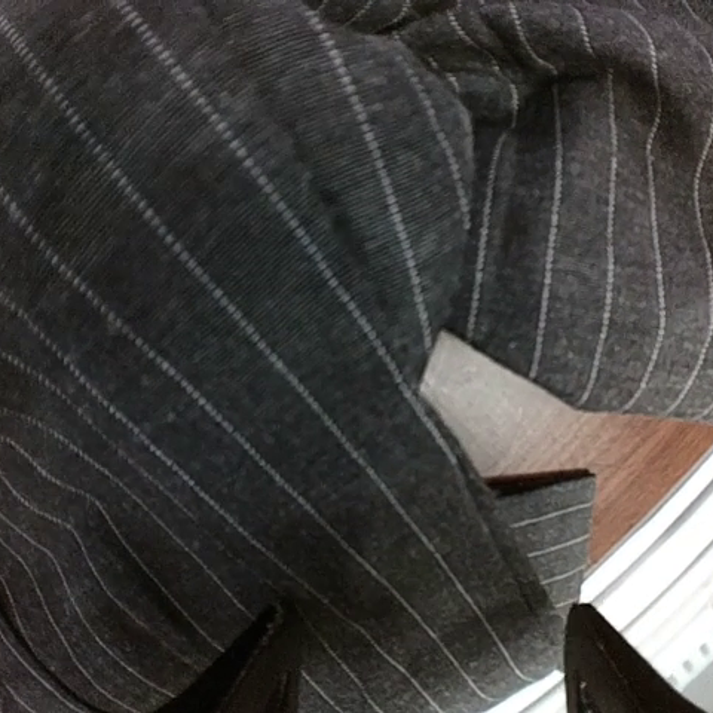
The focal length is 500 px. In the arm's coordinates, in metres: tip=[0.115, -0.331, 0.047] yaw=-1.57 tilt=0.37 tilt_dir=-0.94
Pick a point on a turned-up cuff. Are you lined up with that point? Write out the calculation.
Turned-up cuff: pixel (539, 513)
Where the gripper would land: (432, 630)
Gap right in the picture: about 0.045 m
Gap up in the picture: about 0.002 m
Picture right, in the arm's axes = (cos(yaw), sin(yaw)) = (cos(-1.57), sin(-1.57)) = (0.001, -1.000)
Picture up, in the arm's axes = (-sin(yaw), cos(yaw)) = (1.000, 0.001)
Move = gap right * picture right + gap up * picture up = 0.045 * (0.001, -1.000) + 0.002 * (1.000, 0.001) = (0.002, -0.045) m
Goal = tip + move = (0.115, -0.331) + (0.002, -0.045) = (0.117, -0.376) m
Length of the move = sqrt(0.002^2 + (-0.045)^2) = 0.045 m
Lined up (within 0.02 m)? 0.045 >= 0.02, so no
